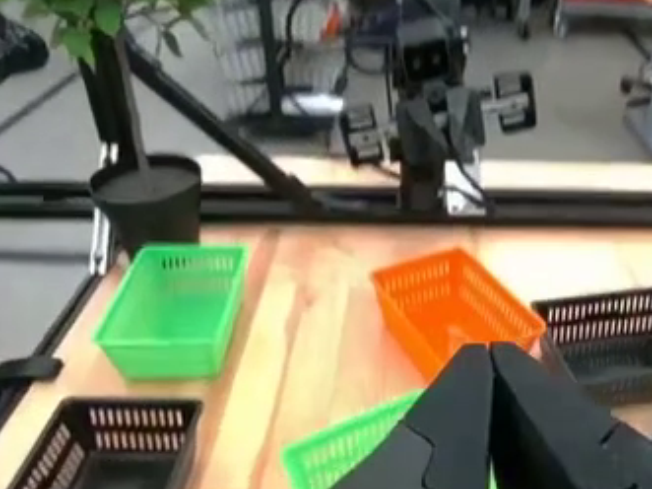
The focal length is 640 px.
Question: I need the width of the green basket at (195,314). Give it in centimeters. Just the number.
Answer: 11.6

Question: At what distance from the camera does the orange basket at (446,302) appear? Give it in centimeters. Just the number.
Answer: 67.7

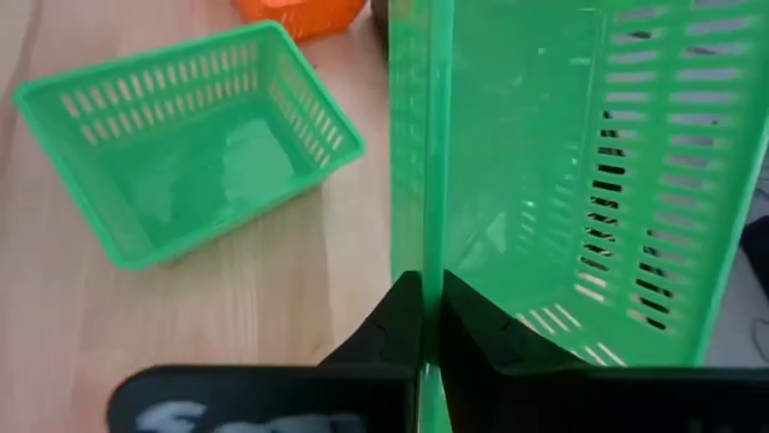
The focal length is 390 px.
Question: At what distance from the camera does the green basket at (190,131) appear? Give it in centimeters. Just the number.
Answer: 26.8

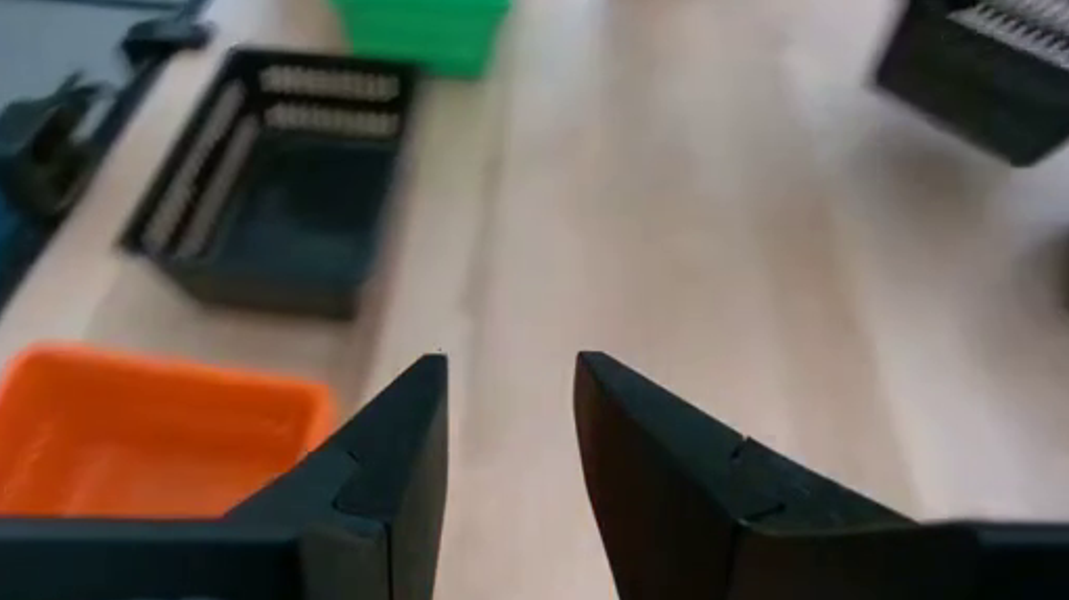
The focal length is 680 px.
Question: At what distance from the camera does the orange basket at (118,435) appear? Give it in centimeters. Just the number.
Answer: 26.7

